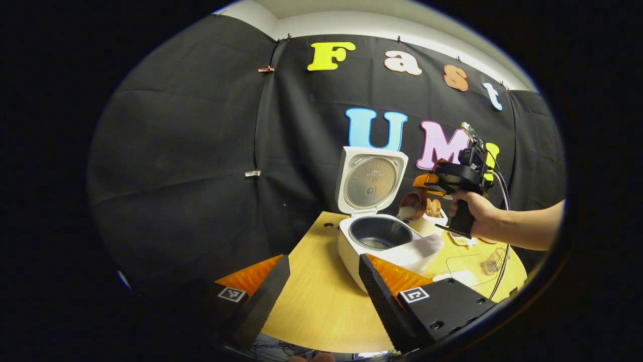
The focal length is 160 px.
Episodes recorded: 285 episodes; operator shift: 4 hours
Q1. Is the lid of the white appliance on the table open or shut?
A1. It is open.

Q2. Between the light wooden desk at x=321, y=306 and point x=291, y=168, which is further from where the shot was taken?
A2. point x=291, y=168

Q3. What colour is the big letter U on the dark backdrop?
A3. The letter U is light blue.

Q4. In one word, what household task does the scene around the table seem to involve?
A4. Cooking

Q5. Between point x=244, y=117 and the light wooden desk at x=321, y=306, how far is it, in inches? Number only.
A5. 37.5

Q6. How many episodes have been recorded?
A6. 285 episodes

